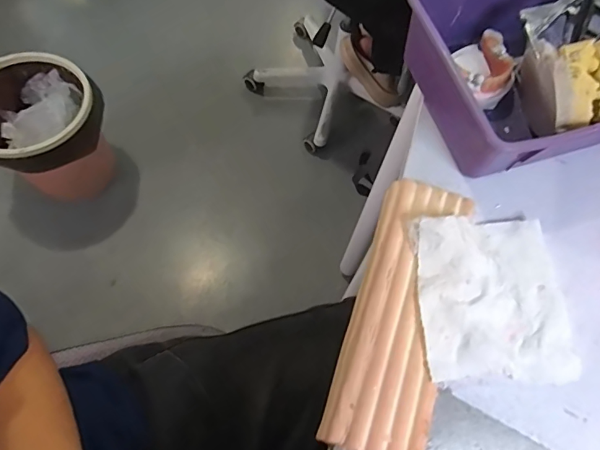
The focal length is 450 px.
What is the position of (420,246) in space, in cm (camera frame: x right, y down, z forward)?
(8.5, 1.5, 31.1)

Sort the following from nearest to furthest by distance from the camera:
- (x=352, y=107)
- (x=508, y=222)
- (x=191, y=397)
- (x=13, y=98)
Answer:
(x=508, y=222)
(x=191, y=397)
(x=13, y=98)
(x=352, y=107)

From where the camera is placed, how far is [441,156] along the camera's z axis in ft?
1.179

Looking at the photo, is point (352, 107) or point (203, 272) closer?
point (203, 272)

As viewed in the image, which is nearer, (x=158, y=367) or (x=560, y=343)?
(x=560, y=343)

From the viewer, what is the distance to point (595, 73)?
30.7 centimetres

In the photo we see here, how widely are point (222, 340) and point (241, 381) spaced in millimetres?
58

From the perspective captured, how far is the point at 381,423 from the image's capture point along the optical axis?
0.887 ft

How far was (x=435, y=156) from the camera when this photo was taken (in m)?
0.360

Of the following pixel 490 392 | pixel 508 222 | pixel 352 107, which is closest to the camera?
pixel 490 392

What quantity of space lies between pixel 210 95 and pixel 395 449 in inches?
58.04

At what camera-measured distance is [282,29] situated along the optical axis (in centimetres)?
150.7

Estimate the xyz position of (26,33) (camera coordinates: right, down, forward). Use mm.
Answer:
(-928, -652, 1546)

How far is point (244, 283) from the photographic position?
1.156 metres

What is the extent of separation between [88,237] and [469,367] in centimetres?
114.1

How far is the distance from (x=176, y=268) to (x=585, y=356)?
1011 mm

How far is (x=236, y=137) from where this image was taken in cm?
123.3

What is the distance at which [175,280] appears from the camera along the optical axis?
1155 mm

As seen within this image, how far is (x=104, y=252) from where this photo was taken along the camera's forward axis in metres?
1.190

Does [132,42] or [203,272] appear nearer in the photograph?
[203,272]

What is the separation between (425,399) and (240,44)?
1.491 metres

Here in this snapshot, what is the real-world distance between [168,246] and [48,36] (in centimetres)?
94.2

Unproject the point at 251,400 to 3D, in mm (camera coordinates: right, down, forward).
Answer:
(-48, 174, 453)
